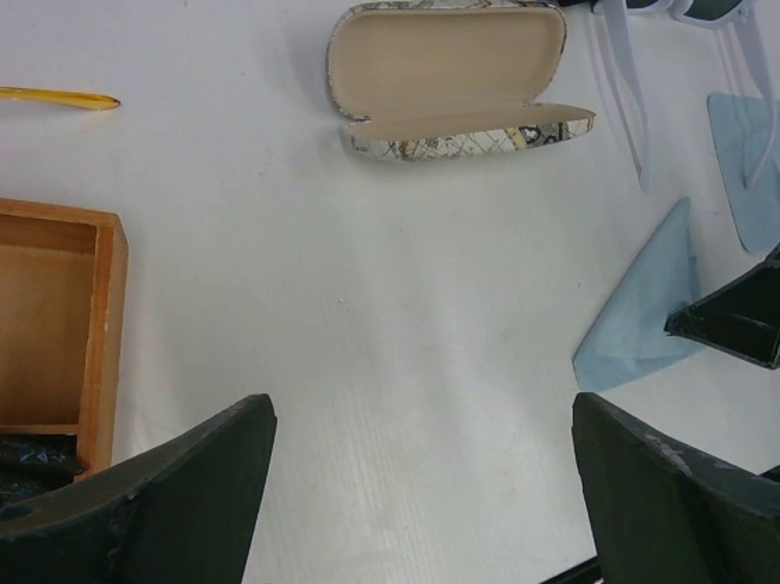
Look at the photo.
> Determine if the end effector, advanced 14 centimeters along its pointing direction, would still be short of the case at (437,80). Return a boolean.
True
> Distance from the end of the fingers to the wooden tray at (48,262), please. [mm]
203 millimeters.
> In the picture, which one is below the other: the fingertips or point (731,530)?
Point (731,530).
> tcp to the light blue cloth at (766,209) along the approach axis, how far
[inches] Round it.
12 inches.
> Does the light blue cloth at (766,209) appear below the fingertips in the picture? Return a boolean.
False.
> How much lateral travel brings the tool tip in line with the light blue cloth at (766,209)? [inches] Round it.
Right by 12 inches.
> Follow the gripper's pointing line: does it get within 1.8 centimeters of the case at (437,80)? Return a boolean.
False
